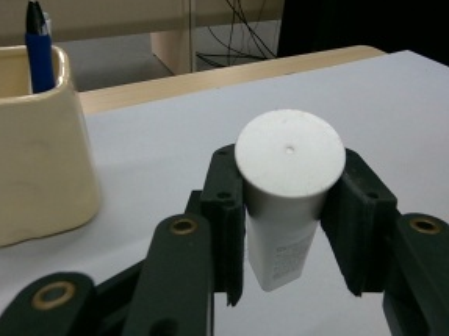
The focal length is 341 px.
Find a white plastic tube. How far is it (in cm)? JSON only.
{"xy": [288, 188], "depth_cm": 8.5}
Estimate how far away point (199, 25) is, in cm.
169.7
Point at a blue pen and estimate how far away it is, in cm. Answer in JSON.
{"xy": [38, 44], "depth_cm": 17.9}
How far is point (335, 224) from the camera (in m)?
0.09
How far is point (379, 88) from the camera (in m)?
0.49
